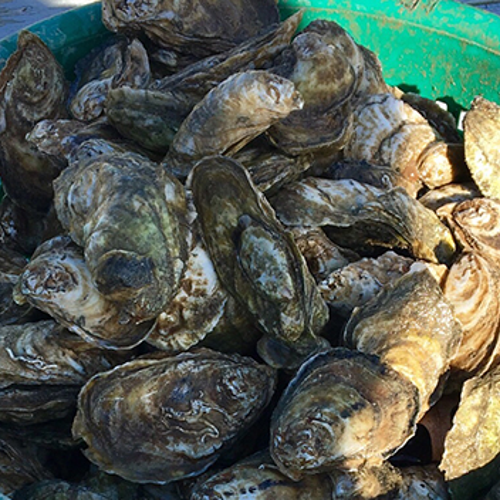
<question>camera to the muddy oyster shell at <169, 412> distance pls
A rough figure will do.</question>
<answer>60 centimeters</answer>
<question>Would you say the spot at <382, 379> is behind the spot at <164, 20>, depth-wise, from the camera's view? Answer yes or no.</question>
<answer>no</answer>
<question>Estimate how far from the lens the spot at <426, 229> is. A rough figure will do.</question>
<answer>66 centimeters</answer>
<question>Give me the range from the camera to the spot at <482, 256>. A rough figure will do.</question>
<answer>65 centimeters</answer>
